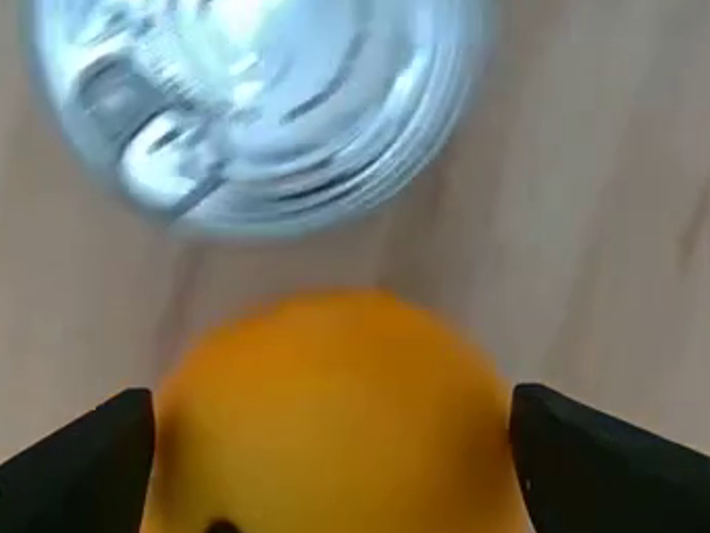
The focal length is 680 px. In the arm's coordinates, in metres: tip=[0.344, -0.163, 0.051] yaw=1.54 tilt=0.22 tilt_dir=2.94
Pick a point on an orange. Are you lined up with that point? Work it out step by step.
Orange: at (323, 473)
Going straight down, the gripper lands at: (330, 410)
Error right in the picture: about -0.002 m
Error up in the picture: about -0.008 m
Picture right, in the arm's axes = (cos(yaw), sin(yaw)) = (cos(1.54), sin(1.54)) = (0.031, 1.000)
Picture up, in the arm's axes = (-sin(yaw), cos(yaw)) = (-1.000, 0.031)
Move = error right * picture right + error up * picture up = -0.002 * (0.031, 1.000) + (-0.008) * (-1.000, 0.031) = (0.008, -0.002) m
Goal = tip + move = (0.344, -0.163) + (0.008, -0.002) = (0.352, -0.165) m
Length of the move = sqrt(0.008^2 + (-0.002)^2) = 0.008 m
Lined up (within 0.02 m)? 0.008 < 0.02, so yes
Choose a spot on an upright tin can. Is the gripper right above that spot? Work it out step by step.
Upright tin can: at (252, 55)
Going straight down, the gripper lands at: (330, 410)
Error right in the picture: about -0.012 m
Error up in the picture: about 0.061 m
Picture right, in the arm's axes = (cos(yaw), sin(yaw)) = (cos(1.54), sin(1.54)) = (0.031, 1.000)
Picture up, in the arm's axes = (-sin(yaw), cos(yaw)) = (-1.000, 0.031)
Move = error right * picture right + error up * picture up = -0.012 * (0.031, 1.000) + 0.061 * (-1.000, 0.031) = (-0.061, -0.010) m
Goal = tip + move = (0.344, -0.163) + (-0.061, -0.010) = (0.283, -0.173) m
Length of the move = sqrt((-0.061)^2 + (-0.010)^2) = 0.062 m
Lined up (within 0.02 m)? 0.062 >= 0.02, so no
